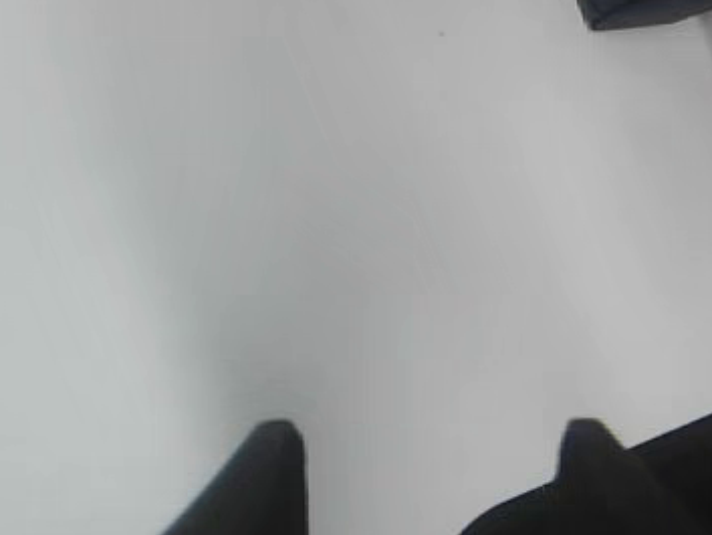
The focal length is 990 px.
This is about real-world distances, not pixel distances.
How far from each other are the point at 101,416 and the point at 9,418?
33mm

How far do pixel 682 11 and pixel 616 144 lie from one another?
0.059 m

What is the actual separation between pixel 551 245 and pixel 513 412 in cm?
7.0

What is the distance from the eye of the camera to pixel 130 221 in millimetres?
390

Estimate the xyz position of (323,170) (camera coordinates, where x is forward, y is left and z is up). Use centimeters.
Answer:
(39.7, 1.3, 3.9)

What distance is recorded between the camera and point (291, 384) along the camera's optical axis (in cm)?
39.6

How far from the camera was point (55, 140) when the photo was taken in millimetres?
387

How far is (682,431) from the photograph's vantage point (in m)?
0.420

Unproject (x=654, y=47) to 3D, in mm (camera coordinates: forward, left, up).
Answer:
(410, -126, 93)

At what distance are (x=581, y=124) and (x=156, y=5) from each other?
178 mm

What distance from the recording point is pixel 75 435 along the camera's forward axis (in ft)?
1.273

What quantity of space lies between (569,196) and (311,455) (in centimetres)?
14.8

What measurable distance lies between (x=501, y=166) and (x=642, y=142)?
2.43 inches

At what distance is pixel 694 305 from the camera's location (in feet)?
1.351

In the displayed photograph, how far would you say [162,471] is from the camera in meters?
0.391

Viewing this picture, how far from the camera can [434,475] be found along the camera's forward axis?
401 mm

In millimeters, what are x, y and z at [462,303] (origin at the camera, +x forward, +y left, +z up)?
(402, -44, -15)

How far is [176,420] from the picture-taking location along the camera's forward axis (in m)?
0.392
